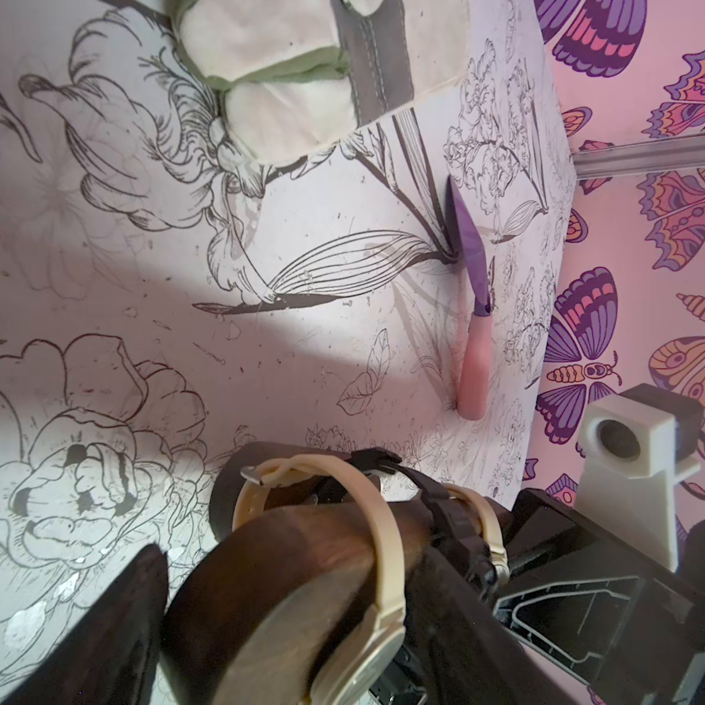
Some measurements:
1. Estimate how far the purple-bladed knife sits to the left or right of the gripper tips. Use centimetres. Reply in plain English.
Measured sideways from the fingers, the position of the purple-bladed knife is 16.7cm right.
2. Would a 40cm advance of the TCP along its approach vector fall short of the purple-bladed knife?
no
